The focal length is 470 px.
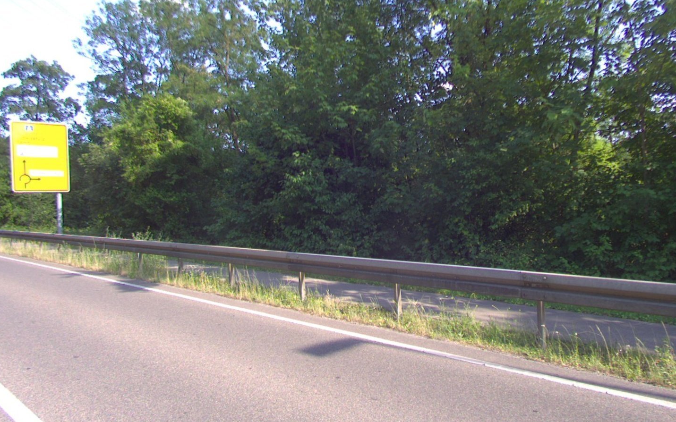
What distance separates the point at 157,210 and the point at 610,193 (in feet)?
51.7

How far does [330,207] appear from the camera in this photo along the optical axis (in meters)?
11.9

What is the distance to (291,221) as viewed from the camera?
14.5 metres

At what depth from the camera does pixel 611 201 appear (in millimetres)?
8126

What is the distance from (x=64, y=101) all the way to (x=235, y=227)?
39470mm

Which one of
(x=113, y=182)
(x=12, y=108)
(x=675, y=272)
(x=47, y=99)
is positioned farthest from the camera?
(x=47, y=99)

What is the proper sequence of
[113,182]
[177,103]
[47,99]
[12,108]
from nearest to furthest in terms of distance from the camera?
1. [177,103]
2. [113,182]
3. [12,108]
4. [47,99]

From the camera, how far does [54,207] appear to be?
34924 mm

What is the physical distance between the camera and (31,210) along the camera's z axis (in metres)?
38.0

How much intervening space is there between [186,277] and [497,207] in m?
7.18

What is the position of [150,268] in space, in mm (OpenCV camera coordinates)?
(-4663, 1382, 11887)

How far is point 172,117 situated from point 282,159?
24.4 ft

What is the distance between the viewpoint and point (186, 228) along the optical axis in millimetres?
19317

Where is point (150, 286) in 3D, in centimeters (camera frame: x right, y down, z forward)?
(-376, 148, 963)

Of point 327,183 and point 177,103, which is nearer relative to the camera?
point 327,183

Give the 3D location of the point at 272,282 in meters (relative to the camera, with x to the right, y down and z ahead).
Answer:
(-1.41, 1.49, 10.24)

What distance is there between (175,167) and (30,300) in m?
10.5

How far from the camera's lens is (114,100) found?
135 ft

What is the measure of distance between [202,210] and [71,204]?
1110 inches

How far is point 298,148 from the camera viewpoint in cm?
1259

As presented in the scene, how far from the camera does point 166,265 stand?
39.4 feet

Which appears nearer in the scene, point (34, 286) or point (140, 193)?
point (34, 286)

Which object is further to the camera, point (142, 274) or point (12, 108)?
point (12, 108)
